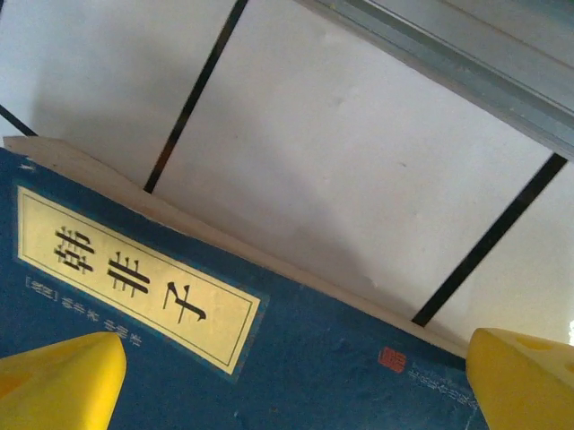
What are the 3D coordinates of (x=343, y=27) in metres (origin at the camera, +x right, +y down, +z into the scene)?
(0.016, -0.055, 0.100)

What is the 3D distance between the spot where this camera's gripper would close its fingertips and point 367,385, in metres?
0.026

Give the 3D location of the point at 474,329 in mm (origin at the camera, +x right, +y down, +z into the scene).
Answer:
(53, 31, 98)

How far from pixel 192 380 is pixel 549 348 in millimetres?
102

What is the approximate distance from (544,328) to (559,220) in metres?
0.029

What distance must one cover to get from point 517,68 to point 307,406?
110 millimetres

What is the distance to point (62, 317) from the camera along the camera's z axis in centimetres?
13.1

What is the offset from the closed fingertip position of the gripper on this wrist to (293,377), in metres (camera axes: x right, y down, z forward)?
(0.000, 0.014, 0.014)

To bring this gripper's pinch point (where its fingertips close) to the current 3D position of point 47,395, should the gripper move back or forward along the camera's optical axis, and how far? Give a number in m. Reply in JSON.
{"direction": "back", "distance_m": 0.027}

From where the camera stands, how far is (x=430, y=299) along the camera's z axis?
0.332 ft

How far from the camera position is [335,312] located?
99 millimetres

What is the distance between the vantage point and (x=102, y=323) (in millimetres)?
127

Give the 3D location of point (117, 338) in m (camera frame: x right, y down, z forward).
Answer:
(-0.044, 0.031, 0.091)

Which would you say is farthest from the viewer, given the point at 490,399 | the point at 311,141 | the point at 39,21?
the point at 39,21

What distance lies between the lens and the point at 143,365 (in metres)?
0.125

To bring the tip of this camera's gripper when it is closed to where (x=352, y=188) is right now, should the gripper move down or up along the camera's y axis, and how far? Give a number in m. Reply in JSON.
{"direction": "up", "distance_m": 0.043}

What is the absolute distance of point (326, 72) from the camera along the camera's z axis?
4.06 inches

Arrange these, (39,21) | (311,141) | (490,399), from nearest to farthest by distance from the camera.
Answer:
(490,399), (311,141), (39,21)

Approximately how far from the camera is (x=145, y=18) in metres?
0.122

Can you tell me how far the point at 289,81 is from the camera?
107mm

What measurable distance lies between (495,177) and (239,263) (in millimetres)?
74

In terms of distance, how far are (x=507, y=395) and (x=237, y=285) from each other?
72 mm

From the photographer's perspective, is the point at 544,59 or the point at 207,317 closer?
the point at 544,59

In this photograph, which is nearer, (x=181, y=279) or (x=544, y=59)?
(x=544, y=59)

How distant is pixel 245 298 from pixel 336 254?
0.101 feet

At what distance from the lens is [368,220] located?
0.343 ft
